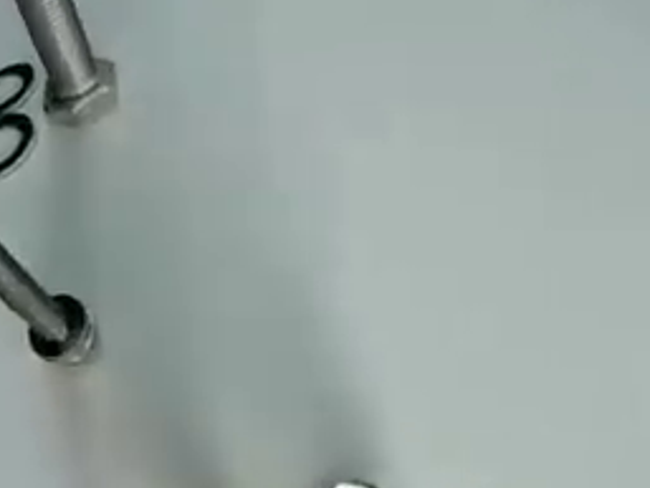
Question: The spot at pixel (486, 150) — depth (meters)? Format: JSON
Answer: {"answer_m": 0.188}

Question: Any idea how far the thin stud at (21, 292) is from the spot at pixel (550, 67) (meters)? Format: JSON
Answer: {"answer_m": 0.222}

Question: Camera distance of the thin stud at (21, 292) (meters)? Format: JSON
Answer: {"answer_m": 0.110}

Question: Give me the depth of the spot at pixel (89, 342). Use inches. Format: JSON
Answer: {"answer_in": 5.4}

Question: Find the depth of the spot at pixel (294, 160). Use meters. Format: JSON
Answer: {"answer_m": 0.183}

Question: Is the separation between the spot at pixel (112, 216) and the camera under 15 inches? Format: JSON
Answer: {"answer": true}

